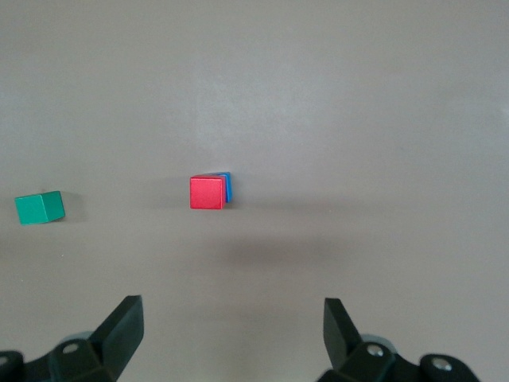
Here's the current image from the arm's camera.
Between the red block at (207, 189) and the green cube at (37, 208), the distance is 31.4cm.
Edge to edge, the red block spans 5.3cm.
